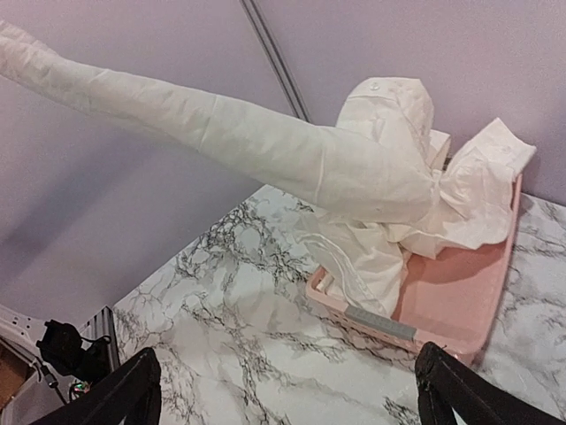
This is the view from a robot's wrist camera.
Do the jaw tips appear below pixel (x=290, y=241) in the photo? Yes.
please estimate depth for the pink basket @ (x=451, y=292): Looking through the camera, the pink basket is about 33.8 centimetres away.
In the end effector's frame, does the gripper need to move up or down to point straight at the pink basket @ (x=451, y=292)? For pointing at the pink basket @ (x=451, y=292), the required vertical shift in the gripper frame is down.
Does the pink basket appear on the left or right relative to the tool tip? From the hand's current position, the pink basket is to the right.
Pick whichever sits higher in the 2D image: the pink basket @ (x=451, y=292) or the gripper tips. The pink basket @ (x=451, y=292) is higher in the 2D image.
